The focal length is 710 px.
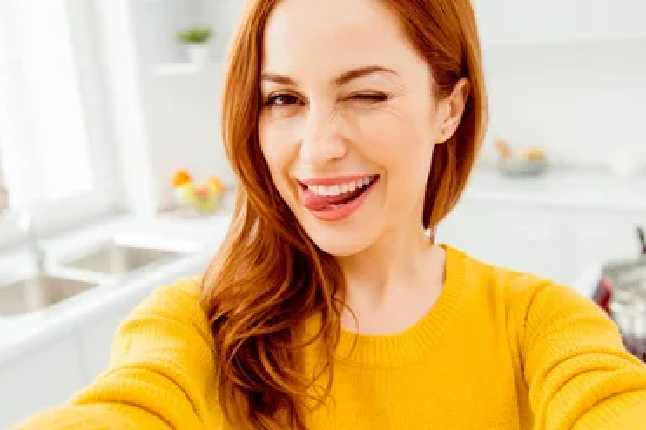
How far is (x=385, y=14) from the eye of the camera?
2.39 ft

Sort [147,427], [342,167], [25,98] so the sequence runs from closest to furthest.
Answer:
[147,427], [342,167], [25,98]

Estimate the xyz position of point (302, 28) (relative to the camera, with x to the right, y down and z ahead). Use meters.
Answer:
(-0.02, -0.19, 0.72)

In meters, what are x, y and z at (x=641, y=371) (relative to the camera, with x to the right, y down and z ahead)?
(0.29, 0.14, 0.64)

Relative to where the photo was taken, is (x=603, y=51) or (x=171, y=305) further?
(x=603, y=51)

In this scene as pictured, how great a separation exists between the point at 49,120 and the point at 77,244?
1.77 ft

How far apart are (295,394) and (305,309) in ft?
0.36

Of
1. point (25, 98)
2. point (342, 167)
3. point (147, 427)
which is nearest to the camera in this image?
point (147, 427)

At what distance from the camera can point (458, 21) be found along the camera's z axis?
0.78 meters

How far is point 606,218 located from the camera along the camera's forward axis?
2685 millimetres

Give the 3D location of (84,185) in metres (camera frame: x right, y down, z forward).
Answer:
(-0.99, -0.12, 2.97)

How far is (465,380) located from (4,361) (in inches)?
52.7

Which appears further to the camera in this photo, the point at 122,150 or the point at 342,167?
the point at 122,150

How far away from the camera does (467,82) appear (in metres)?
0.83

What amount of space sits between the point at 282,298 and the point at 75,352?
130cm

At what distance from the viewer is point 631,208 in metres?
2.63

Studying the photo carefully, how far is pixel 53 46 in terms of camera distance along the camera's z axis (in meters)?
2.81

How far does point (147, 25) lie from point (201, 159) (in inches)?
23.6

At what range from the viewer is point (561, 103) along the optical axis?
3.27 m

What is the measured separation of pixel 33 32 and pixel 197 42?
2.01 feet

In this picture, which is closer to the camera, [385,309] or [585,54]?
[385,309]

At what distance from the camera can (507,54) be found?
3343 mm

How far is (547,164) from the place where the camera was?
3.25 meters
